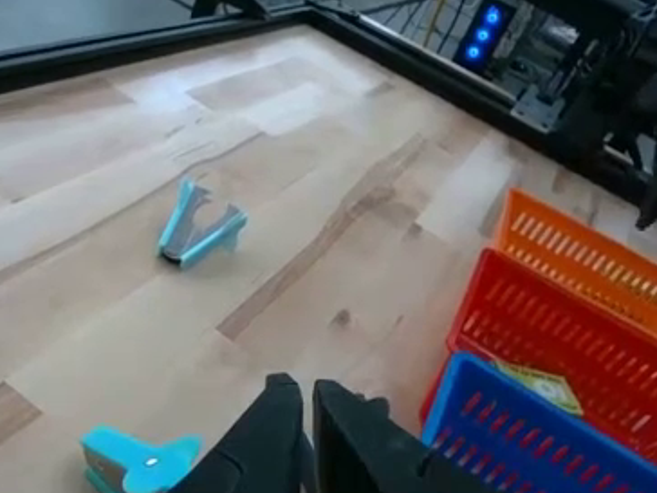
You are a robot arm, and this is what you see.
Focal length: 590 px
What's the approach distance from the fingertips to the grey-blue remover at pixel column 197, row 233?
around 25.3 cm
What is the distance that the fingertips are from the teal staple remover at pixel column 138, row 468?
around 12.1 cm
Is the grey-blue remover at pixel column 197, row 233 rightward of where the gripper currently is?
no
